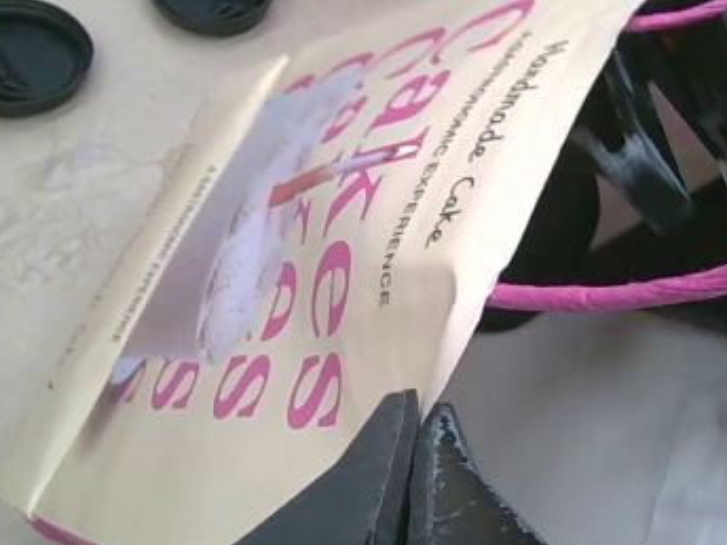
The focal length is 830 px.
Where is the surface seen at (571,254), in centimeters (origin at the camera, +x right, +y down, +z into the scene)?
(8.1, -0.7, 31.4)

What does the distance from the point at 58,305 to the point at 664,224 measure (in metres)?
0.36

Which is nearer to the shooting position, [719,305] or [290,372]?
[290,372]

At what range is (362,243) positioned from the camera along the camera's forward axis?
17.7cm

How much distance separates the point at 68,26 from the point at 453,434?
0.51 meters

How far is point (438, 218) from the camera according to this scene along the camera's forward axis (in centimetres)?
16.0

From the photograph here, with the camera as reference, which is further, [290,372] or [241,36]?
[241,36]

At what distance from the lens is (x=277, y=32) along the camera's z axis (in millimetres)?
594

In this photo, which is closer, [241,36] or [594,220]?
[594,220]

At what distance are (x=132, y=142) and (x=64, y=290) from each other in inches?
4.28

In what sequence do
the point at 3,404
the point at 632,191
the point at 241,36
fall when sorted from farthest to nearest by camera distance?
the point at 241,36
the point at 3,404
the point at 632,191

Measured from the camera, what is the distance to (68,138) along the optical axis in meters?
0.52

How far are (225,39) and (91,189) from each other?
0.15m

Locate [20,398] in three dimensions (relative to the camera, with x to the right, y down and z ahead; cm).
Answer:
(-17.1, 6.3, 43.5)

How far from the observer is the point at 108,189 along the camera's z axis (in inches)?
19.95

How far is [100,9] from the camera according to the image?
580 millimetres

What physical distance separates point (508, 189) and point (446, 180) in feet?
0.05

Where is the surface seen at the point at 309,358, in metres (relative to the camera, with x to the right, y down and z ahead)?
(-0.011, 0.019, 0.182)

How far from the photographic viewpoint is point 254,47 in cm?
58.3

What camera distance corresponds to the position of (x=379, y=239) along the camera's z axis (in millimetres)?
171

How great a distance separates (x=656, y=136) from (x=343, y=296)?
81 mm

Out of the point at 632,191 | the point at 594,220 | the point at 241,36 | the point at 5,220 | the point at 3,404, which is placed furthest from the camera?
the point at 241,36

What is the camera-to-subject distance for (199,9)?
58.5cm
